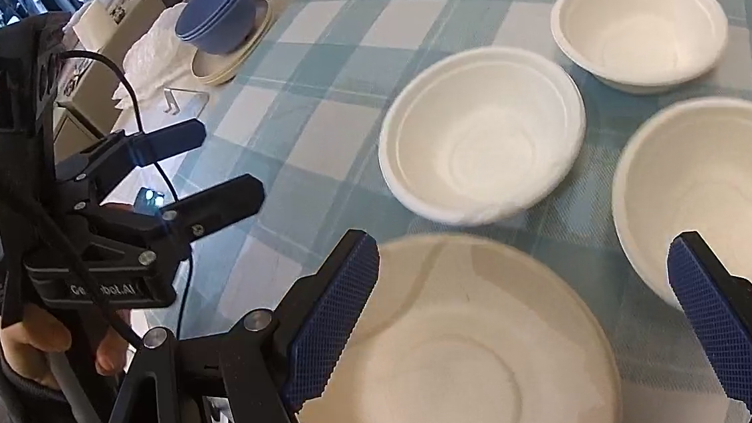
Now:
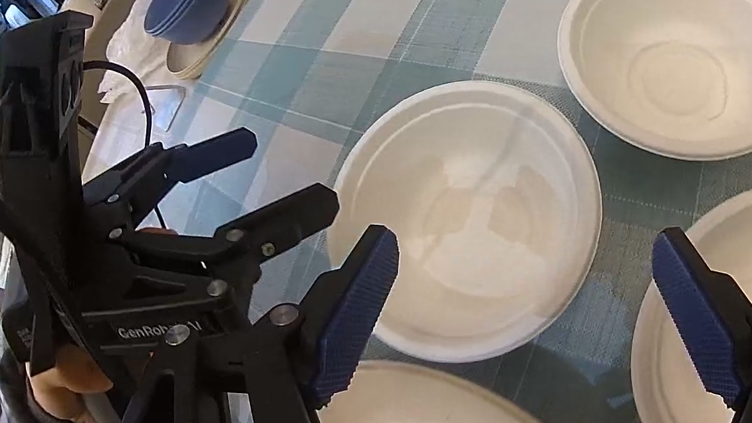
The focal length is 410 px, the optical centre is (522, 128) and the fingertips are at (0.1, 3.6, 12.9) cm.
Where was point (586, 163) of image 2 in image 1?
[574, 94]
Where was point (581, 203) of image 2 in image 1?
[572, 114]
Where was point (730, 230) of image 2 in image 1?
[680, 137]
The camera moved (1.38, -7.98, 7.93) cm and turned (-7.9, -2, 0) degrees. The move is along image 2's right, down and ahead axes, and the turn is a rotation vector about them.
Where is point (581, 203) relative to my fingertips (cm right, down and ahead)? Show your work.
Same point in image 1: (572, 114)
Lens distortion: small
Without the rotation = (572, 114) rotated by (7.9, 2, 0) degrees = (587, 57)
Shift in y = 57 - 203 = -146 px
Pixels from centre = 57 - 128 = -71 px
Depth = (focal length * move down - pixels from centre * move ahead) / shift = (410 * (-7.98) - (-71) * 7.93) / (-146) = (-3271.8 - (-563.03)) / (-146) = -2708.77 / (-146) = 18.6 cm
Right of the camera = (x - centre x) * depth / focal length = (581 - 522) * 18.6 / 410 = 2.7 cm
Down from the camera = (y - centre y) * depth / focal length = (203 - 128) * 18.6 / 410 = 3.4 cm
Offset = (right, down, depth) - fingertips = (2.7, 3.4, 18.6) - (0.1, 3.6, 12.9) = (2.6, -0.2, 5.7) cm
Would closing now pinch that exact spot? no
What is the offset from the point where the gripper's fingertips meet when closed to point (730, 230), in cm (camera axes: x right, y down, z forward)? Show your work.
Same point in image 1: (680, 137)
Lens distortion: too large to triangulate
Estimated depth: about 16.4 cm
Right of the camera: about 9.4 cm
Down from the camera: about 4.6 cm
Offset = (right, down, depth) - fingertips = (9.4, 4.6, 16.4) - (0.1, 3.6, 12.9) = (9.3, 1.0, 3.5) cm
Would closing now pinch that exact spot? no
